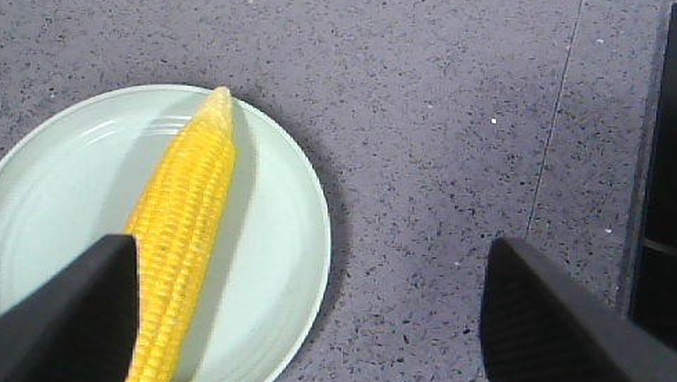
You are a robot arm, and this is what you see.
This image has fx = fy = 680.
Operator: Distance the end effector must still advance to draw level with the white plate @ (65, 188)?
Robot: 25.1 cm
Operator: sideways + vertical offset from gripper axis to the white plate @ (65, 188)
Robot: Left 14.3 cm, down 10.9 cm
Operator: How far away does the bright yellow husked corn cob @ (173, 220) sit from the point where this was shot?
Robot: 34.1 cm
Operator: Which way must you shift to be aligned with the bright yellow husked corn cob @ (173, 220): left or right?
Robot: Left
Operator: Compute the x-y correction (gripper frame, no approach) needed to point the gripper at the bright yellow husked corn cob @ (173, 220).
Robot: Left 7.1 cm, down 10.0 cm
